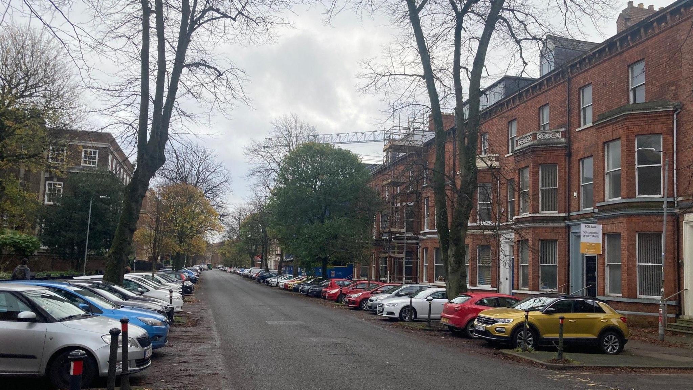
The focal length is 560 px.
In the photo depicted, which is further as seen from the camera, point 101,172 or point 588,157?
point 101,172

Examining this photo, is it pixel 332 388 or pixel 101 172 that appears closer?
pixel 332 388

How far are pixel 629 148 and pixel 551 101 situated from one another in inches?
279

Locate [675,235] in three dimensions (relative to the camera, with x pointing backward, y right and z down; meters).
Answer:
(-20.50, 12.09, 1.48)

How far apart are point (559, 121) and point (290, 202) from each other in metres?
25.2

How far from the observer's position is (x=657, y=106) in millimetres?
20828

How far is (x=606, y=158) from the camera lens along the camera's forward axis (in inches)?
911

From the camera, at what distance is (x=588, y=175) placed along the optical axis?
2548 centimetres

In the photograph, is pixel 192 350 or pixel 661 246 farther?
pixel 661 246

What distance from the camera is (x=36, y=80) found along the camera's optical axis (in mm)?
28031

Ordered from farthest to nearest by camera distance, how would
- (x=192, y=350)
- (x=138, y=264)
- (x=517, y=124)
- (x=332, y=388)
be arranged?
1. (x=138, y=264)
2. (x=517, y=124)
3. (x=192, y=350)
4. (x=332, y=388)

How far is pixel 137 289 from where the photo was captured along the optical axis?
21.2 m

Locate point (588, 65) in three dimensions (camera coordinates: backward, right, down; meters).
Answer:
(-25.22, 10.94, -5.86)

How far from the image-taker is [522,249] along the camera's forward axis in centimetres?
2858

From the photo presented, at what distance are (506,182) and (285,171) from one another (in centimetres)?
2257

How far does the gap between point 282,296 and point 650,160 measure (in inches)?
994

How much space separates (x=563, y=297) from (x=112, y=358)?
39.6 ft

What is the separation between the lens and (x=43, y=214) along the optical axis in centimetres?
4706

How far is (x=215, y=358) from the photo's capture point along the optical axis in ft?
39.0

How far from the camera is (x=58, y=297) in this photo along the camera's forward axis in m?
9.52

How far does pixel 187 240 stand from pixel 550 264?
3834cm

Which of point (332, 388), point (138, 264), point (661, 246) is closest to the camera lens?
point (332, 388)

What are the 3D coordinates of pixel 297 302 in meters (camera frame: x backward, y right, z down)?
(-32.09, -2.84, 6.21)
